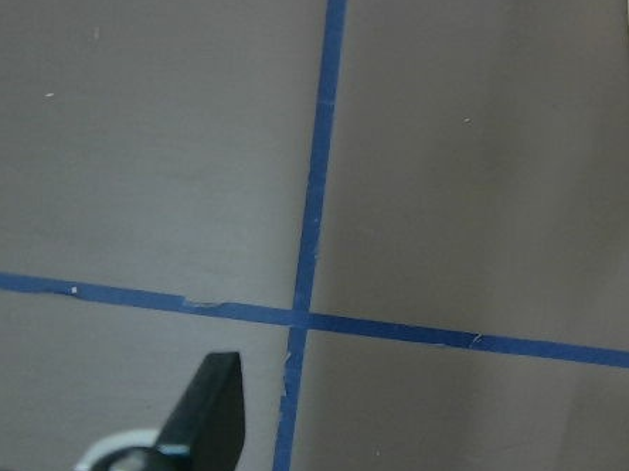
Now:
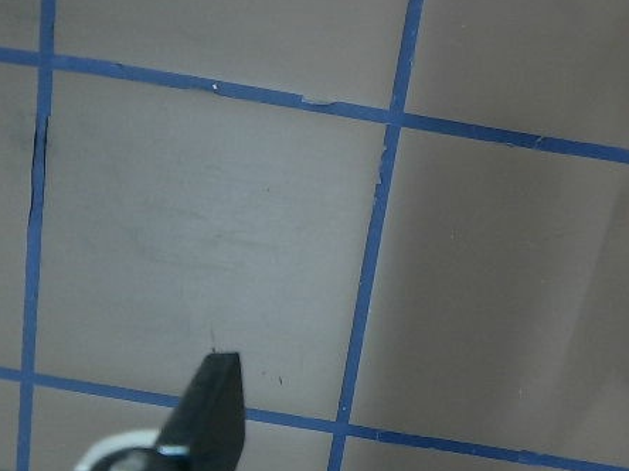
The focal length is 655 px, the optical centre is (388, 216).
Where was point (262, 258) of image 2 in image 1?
out of view
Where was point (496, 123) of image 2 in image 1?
[423, 322]
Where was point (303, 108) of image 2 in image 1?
[186, 311]
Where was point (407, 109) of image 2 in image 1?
[313, 309]
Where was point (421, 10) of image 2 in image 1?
[325, 195]
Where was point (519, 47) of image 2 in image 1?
[446, 234]
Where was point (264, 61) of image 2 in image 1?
[134, 258]
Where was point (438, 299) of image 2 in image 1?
out of view
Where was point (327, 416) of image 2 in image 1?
out of view
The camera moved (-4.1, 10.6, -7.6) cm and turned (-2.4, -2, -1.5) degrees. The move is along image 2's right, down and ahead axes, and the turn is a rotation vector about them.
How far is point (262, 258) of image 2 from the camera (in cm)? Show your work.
Match in image 1: out of view, so can't triangulate
Depth ≈ 45.6 cm
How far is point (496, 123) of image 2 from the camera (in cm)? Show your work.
Match in image 1: (423, 322)
Lens distortion: small
Without the rotation = (423, 322) rotated by (2.4, 2, 1.5) degrees = (443, 295)
Disparity in y = 295 - 123 = 172 px
Pixels from centre = 295 - 216 = 79 px
Depth = (focal length × move down - pixels from centre × move ahead) / disparity = (655 × 10.6 - 79 × (-7.6)) / 172 = (6943 - (-600.4)) / 172 = 7543.4 / 172 = 43.9 cm
